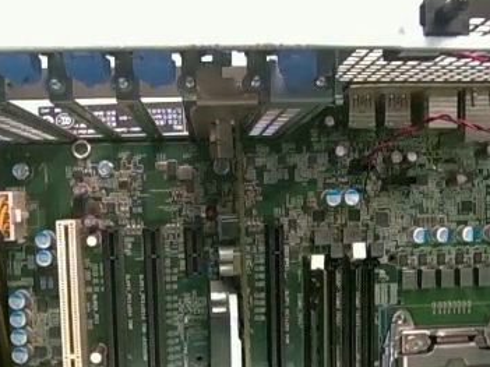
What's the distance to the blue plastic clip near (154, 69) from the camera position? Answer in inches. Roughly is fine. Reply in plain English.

6 inches or so.

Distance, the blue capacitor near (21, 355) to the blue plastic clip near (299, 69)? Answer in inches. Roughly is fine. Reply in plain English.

8 inches or so.

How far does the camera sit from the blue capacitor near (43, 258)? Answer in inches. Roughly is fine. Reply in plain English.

Roughly 11 inches from the viewpoint.

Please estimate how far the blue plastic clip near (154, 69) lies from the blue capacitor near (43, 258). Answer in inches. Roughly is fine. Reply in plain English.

The distance is about 6 inches.

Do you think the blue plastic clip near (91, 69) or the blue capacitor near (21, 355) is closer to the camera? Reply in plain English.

Pretty sure it's the blue plastic clip.

